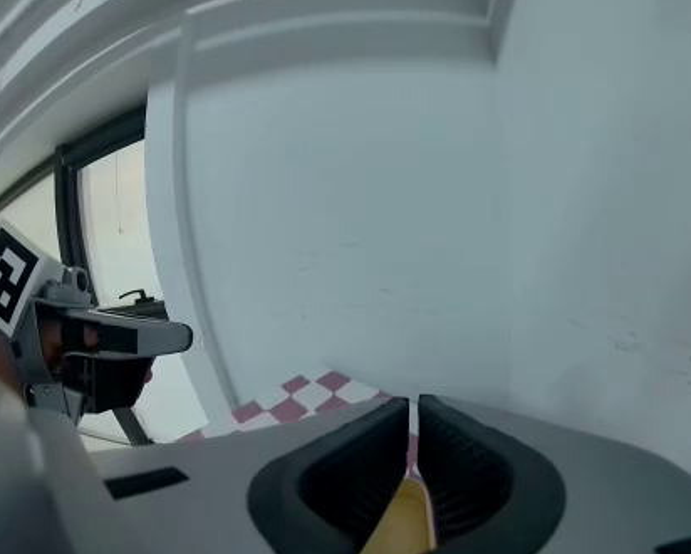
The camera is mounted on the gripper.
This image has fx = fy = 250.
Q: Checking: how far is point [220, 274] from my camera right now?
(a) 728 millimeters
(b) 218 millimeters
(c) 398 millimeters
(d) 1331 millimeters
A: a
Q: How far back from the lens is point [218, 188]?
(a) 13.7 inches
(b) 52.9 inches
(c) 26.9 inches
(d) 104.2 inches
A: c
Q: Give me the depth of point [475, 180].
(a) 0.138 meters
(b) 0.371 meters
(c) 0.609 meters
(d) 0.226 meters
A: c
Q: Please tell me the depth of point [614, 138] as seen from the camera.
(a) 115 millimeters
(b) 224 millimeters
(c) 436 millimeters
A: b
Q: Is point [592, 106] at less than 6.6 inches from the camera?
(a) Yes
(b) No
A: b
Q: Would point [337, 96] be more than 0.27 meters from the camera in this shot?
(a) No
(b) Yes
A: b
